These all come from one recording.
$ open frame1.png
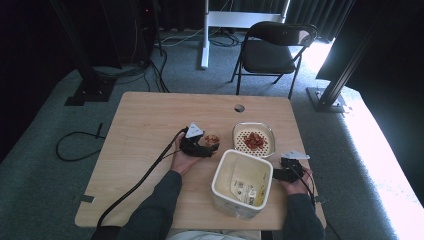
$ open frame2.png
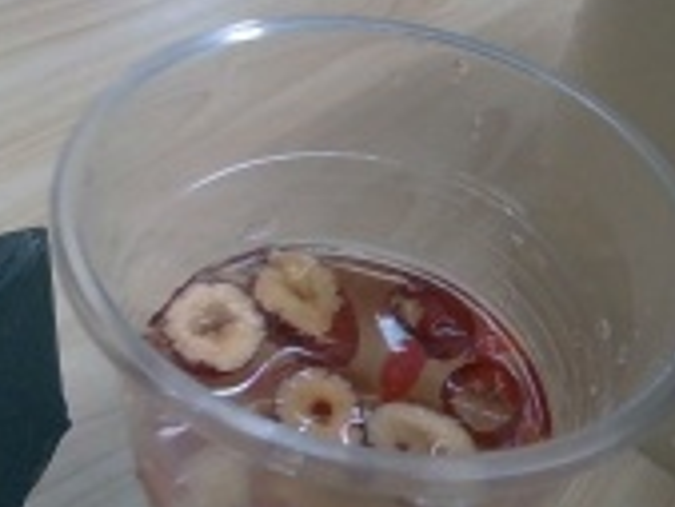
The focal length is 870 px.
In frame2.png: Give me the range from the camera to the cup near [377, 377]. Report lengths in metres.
Roughly 0.13 metres.

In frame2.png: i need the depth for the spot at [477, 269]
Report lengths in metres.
That's 0.13 metres.

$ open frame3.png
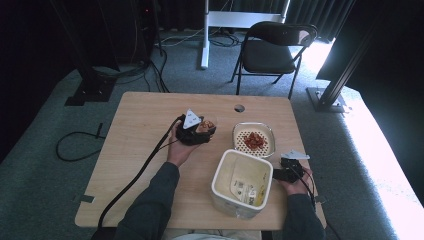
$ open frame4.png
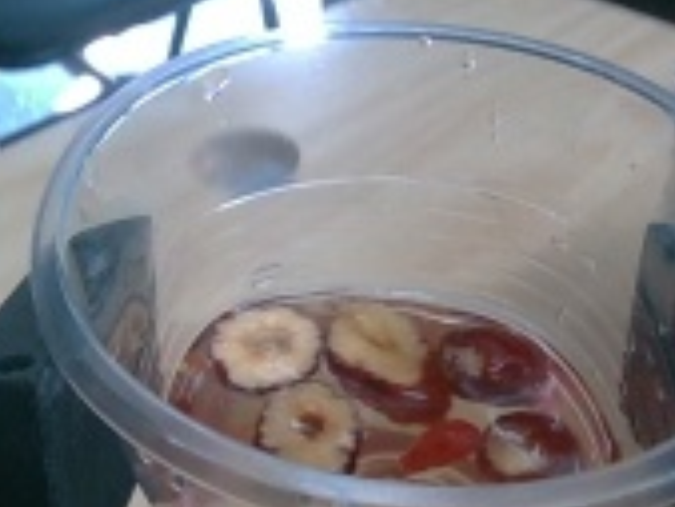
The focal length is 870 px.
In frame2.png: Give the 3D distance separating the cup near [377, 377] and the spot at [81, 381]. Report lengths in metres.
Roughly 0.08 metres.

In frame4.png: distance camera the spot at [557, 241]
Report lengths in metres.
Close to 0.13 metres.

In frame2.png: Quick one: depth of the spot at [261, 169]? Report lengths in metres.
It's roughly 0.12 metres from the lens.

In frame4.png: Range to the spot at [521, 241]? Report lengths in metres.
The spot at [521, 241] sits about 0.13 metres away.

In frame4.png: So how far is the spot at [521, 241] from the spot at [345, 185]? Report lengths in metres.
Straight line: 0.03 metres.

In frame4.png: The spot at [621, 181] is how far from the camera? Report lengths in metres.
0.11 metres, roughly.

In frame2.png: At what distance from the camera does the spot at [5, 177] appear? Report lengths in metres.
It's 0.22 metres away.

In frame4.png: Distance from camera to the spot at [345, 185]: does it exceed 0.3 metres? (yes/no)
no

